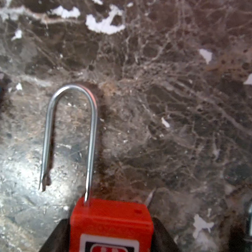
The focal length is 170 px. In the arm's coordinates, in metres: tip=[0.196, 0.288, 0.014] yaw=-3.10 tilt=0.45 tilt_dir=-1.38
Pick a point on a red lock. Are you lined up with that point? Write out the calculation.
Red lock: at (111, 214)
Spot straight below the gripper: (105, 227)
Offset right in the image ≈ 0.004 m
Offset up in the image ≈ 0.014 m
Image right, in the arm's axes = (cos(yaw), sin(yaw)) = (cos(-3.10), sin(-3.10)) = (-0.999, -0.042)
Image up, in the arm's axes = (-sin(yaw), cos(yaw)) = (0.042, -0.999)
Move = offset right * image right + offset up * image up = 0.004 * (-0.999, -0.042) + 0.014 * (0.042, -0.999) = (-0.003, -0.014) m
Target = tip + move = (0.196, 0.288) + (-0.003, -0.014) = (0.193, 0.274) m
Length of the move = sqrt((-0.003)^2 + (-0.014)^2) = 0.014 m
Lined up (within 0.02 m)? 0.014 < 0.02, so yes
